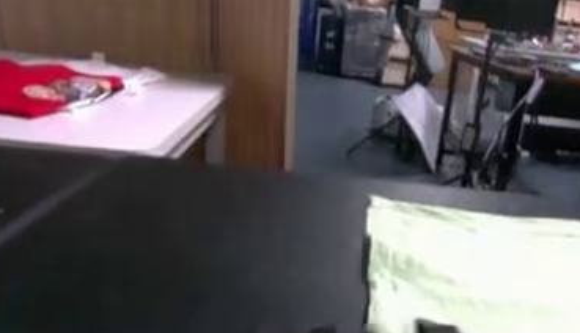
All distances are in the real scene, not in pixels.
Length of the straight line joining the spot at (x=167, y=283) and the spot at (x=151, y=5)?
My estimate is 108.9 centimetres.
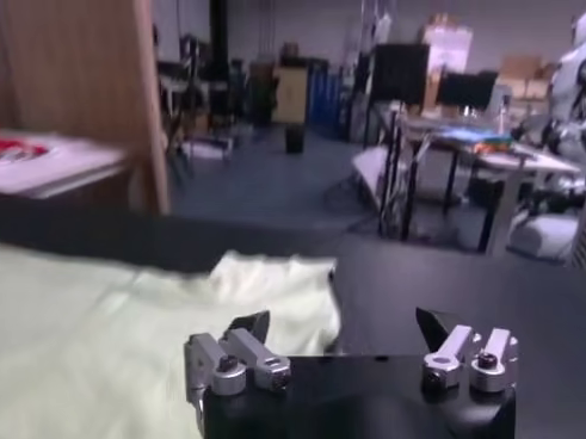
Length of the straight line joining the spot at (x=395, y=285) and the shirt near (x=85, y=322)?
My estimate is 37.6 centimetres.
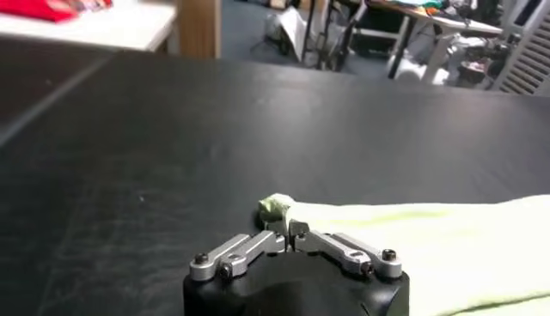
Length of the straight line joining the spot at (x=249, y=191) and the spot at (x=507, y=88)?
My estimate is 157.8 centimetres.
